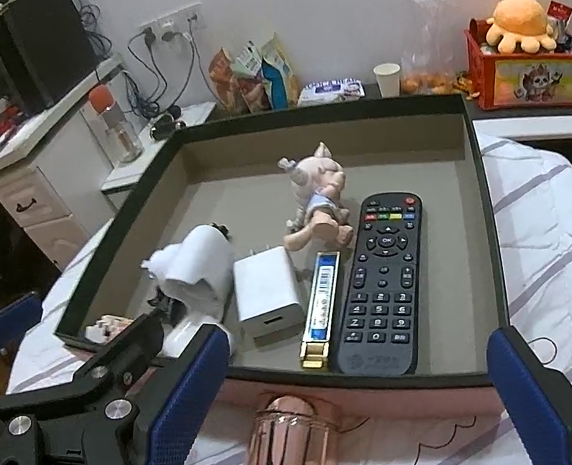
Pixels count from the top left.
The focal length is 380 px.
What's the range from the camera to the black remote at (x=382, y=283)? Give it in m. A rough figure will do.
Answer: approximately 0.22 m
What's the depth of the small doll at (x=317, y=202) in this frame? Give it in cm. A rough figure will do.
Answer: approximately 25 cm
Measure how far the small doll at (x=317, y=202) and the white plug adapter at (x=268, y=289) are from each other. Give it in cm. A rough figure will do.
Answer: approximately 6 cm
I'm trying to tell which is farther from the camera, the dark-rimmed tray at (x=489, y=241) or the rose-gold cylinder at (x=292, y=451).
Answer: the dark-rimmed tray
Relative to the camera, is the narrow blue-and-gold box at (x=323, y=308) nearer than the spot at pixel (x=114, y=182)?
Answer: yes
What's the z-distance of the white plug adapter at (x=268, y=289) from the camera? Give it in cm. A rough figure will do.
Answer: approximately 24 cm
